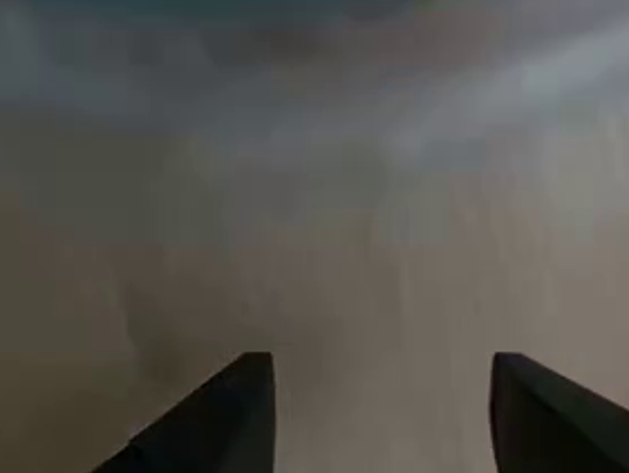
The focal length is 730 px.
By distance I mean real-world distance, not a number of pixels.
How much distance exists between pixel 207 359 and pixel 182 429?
0.130 ft

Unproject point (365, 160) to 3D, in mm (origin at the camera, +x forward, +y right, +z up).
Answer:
(129, 9, 13)

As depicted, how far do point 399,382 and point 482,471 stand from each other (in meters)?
0.03

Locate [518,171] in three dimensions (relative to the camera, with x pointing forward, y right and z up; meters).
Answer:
(0.143, 0.040, 0.013)

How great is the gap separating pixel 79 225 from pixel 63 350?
19 mm

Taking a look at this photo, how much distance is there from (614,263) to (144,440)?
0.11m

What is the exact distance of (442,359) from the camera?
135 mm

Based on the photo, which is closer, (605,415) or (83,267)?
(605,415)

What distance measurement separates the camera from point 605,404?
0.281 feet

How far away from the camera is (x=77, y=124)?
0.11 metres

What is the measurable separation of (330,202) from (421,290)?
0.080 ft

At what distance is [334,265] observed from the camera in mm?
126

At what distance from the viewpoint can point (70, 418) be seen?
4.25 inches

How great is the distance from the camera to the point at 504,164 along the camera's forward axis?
14.1 centimetres

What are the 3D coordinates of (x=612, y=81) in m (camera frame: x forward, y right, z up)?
(0.153, 0.062, 0.032)

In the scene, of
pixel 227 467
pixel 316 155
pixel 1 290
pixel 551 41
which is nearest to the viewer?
pixel 227 467

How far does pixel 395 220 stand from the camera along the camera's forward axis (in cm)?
13.1

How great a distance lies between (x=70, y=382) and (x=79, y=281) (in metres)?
0.01

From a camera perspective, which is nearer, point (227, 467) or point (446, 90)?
point (227, 467)

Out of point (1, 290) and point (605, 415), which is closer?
point (605, 415)

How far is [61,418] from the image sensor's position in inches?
4.23

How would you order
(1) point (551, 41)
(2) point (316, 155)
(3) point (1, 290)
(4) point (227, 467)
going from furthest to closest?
(1) point (551, 41) → (2) point (316, 155) → (3) point (1, 290) → (4) point (227, 467)

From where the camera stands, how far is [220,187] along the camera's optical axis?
11.8cm
